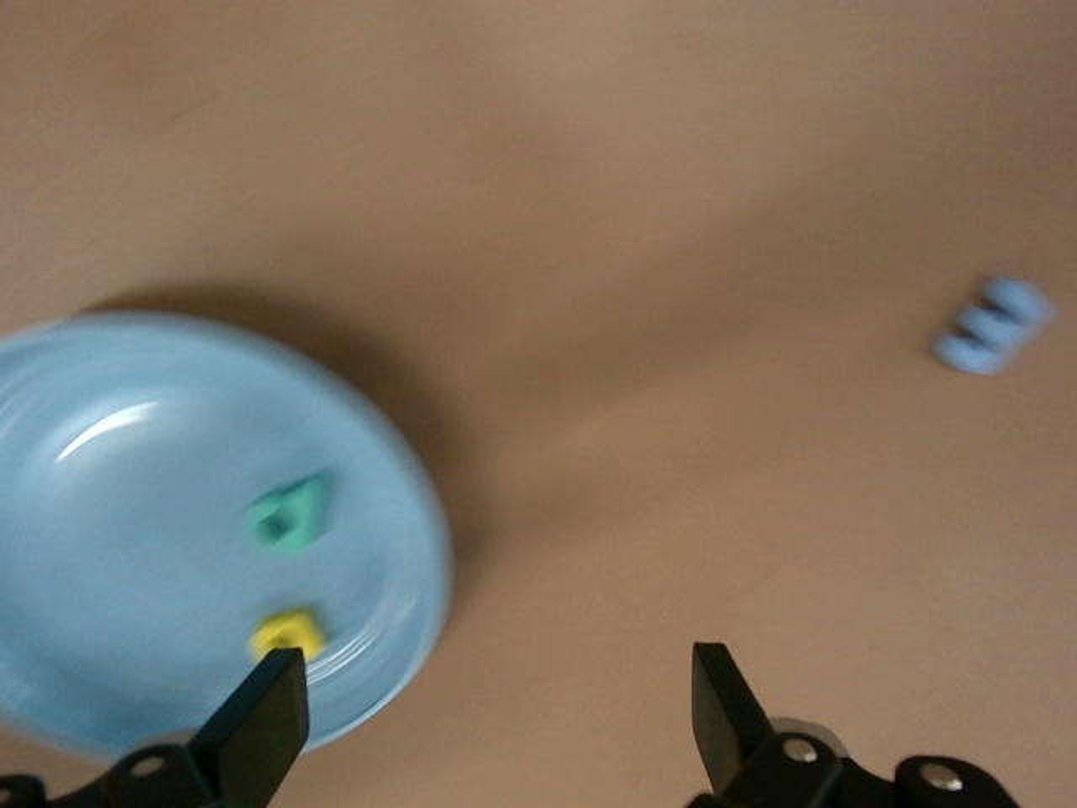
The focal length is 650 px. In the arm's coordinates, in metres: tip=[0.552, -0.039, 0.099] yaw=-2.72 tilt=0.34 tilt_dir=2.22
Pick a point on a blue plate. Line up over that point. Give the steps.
Blue plate: pixel (152, 425)
Where the gripper would land: (495, 459)
Offset right in the picture: about -0.125 m
Offset up in the picture: about 0.025 m
Picture right, in the arm's axes = (cos(yaw), sin(yaw)) = (cos(-2.72), sin(-2.72)) = (-0.912, -0.409)
Picture up, in the arm's axes = (-sin(yaw), cos(yaw)) = (0.409, -0.912)
Move = offset right * picture right + offset up * picture up = -0.125 * (-0.912, -0.409) + 0.025 * (0.409, -0.912) = (0.124, 0.028) m
Target = tip + move = (0.552, -0.039) + (0.124, 0.028) = (0.676, -0.011) m
Length of the move = sqrt(0.124^2 + 0.028^2) = 0.127 m
Lined up already (within 0.02 m)? 0.127 >= 0.02, so no
